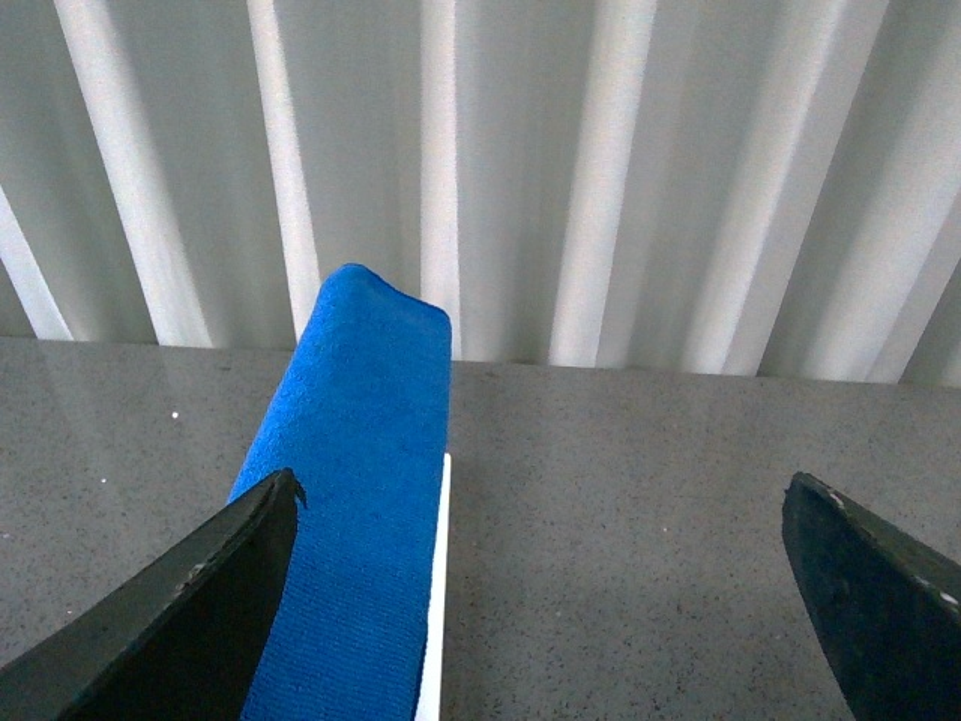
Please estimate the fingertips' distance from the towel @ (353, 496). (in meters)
0.168m
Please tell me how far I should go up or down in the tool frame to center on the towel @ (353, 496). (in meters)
0.104m down
